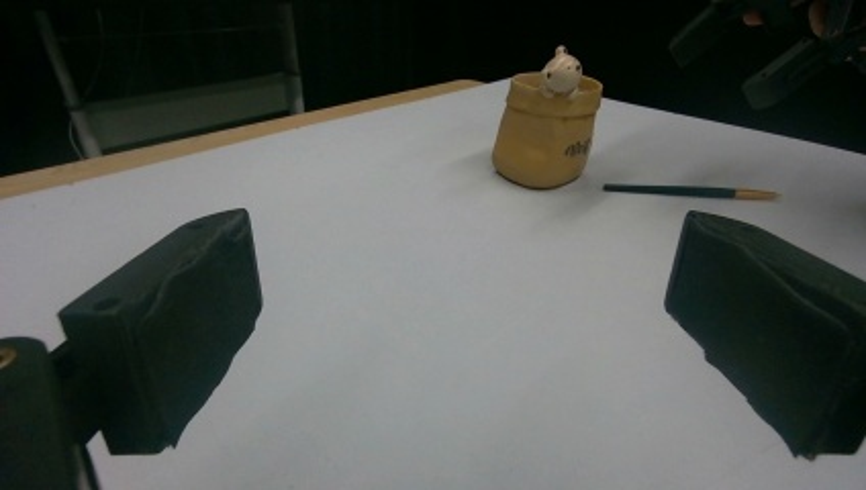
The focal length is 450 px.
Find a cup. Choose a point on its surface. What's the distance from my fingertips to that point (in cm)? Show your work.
Where the fingertips would meet: at (472, 253), depth ≈ 11.2 cm
Cup: at (546, 143), depth ≈ 34.9 cm
Forward = object depth − fingertip depth = 34.9 − 11.2 = 23.7 cm
Right of the fingertips ≈ 7.9 cm
Down from the fingertips ≈ -8.2 cm
Distance = √(forward² + right² + down²) = √(23.7² + 7.9² + (-8.2)²) = 26.3 cm
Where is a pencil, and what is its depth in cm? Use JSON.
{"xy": [683, 190], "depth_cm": 37.4}
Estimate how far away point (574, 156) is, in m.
0.360
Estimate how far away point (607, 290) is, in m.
0.258
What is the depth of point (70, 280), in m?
0.245
